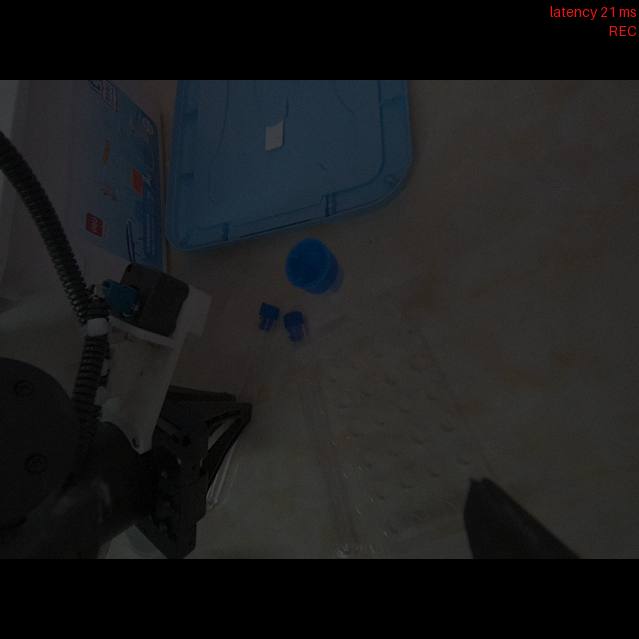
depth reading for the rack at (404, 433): 26 cm
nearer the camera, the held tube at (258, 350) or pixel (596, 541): Pixel (596, 541)
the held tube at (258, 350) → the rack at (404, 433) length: 13 cm
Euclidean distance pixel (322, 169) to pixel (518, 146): 14 cm
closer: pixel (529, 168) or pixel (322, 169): Pixel (529, 168)
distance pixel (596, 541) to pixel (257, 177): 33 cm
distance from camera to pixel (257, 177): 34 cm
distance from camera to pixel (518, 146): 26 cm
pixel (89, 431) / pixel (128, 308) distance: 6 cm
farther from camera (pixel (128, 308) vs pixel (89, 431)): Pixel (128, 308)
